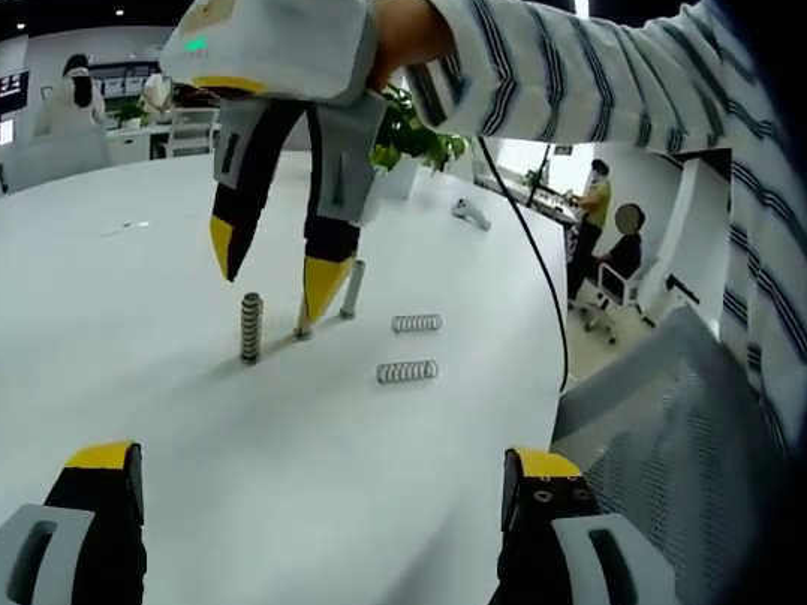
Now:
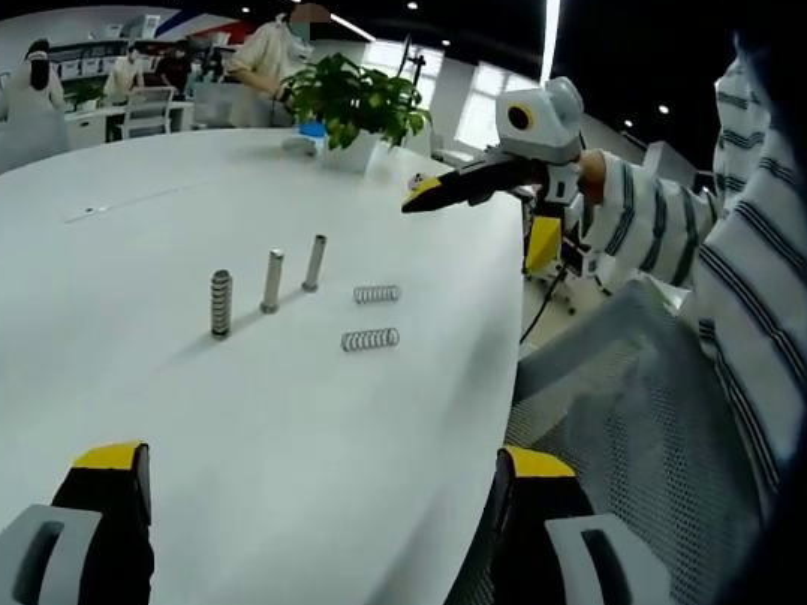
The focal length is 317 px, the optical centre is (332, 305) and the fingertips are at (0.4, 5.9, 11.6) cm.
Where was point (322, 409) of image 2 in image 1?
[351, 442]
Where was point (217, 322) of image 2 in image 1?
[247, 347]
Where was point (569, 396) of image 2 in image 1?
[610, 433]
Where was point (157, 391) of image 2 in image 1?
[179, 411]
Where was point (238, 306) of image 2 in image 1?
[269, 331]
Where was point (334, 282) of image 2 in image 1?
[372, 310]
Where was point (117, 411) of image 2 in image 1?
[136, 426]
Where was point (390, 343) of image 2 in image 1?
[428, 376]
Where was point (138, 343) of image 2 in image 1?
[164, 362]
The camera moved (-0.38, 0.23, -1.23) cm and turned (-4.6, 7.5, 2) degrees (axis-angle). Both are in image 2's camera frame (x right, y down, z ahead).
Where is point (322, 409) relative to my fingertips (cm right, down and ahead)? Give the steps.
Match in image 1: (351, 442)
Lens distortion: small
Corrected for the turn = (351, 442) rotated by (4.6, -7.5, -2) degrees = (314, 413)
Parallax in x = 314 - 322 = -8 px, too small to triangulate
Depth by eye ≈ 21.2 cm
Right of the camera ≈ -0.7 cm
Down from the camera ≈ 7.2 cm
From the fingertips = (right, down, depth) - fingertips = (-0.7, 7.2, 21.2) - (0.4, 5.9, 11.6) = (-1.1, 1.3, 9.6) cm
Would the fingertips close on that exact spot? no
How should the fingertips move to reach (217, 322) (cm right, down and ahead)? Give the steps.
Match in image 1: (247, 347)
Lens distortion: too large to triangulate
Depth by eye ≈ 23.1 cm
Right of the camera ≈ -8.7 cm
Down from the camera ≈ 1.3 cm
From the fingertips = (right, down, depth) - fingertips = (-8.7, 1.3, 23.1) - (0.4, 5.9, 11.6) = (-9.1, -4.6, 11.5) cm
Would the fingertips close on that exact spot? no
